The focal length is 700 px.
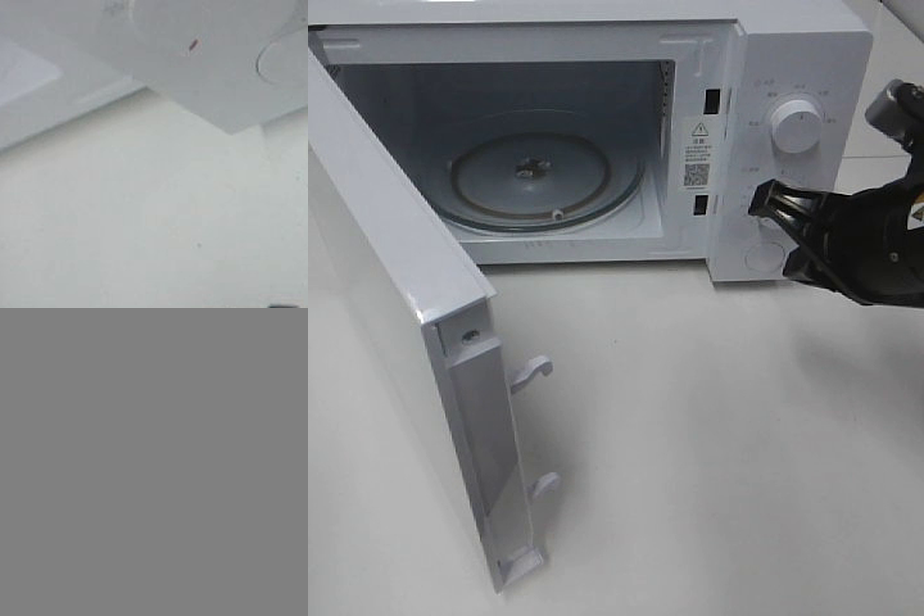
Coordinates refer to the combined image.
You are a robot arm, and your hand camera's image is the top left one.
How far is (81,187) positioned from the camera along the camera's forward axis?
0.934 ft

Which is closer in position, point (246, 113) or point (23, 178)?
point (246, 113)

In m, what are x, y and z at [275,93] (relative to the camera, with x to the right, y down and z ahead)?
(0.039, -0.019, 0.222)

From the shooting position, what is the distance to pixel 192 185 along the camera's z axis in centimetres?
26.0

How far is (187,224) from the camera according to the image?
10.06 inches

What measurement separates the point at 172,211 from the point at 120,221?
22mm

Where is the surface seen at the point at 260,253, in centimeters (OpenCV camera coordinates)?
(3.6, 3.4, 23.8)

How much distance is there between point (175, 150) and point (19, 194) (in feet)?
0.24

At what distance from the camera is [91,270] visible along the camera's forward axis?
26.9cm

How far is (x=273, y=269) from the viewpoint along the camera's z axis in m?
0.23

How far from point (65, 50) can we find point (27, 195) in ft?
0.31

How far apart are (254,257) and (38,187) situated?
101 millimetres

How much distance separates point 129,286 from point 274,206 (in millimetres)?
61

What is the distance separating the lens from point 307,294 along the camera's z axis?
225mm

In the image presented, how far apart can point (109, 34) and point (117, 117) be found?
0.10m

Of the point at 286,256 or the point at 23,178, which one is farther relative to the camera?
the point at 23,178

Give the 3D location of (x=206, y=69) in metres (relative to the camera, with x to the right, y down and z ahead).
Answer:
(0.015, -0.024, 0.204)

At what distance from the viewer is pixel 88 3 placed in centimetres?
17.6

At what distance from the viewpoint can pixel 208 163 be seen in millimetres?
260

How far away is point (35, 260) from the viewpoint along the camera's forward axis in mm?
283
